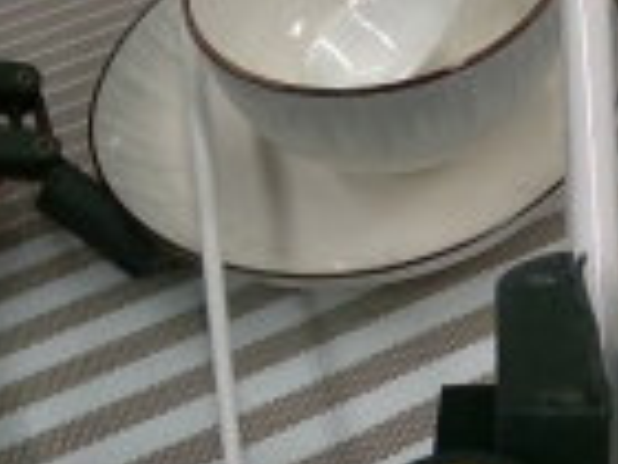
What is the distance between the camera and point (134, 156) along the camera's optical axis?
341 millimetres

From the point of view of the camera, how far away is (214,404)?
0.961ft

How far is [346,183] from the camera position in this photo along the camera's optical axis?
0.325m

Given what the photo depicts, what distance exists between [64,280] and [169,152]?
2.16 inches

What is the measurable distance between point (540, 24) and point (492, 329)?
89mm

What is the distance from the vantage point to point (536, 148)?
309 mm

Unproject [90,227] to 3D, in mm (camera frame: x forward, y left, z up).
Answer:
(320, 65, 1)

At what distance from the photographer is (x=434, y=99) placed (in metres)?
0.255

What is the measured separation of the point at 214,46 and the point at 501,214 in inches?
3.79

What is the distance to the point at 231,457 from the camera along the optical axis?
0.772ft

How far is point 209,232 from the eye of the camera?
11.35 inches

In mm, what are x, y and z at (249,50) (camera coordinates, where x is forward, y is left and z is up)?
(323, 17, 58)

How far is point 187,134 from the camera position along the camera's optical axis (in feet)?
1.160

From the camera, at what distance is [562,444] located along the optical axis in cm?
7.4

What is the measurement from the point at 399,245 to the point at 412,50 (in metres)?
0.064

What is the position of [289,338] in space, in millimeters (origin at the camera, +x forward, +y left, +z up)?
(301, 5, -32)

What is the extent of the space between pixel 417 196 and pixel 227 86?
7.1 centimetres
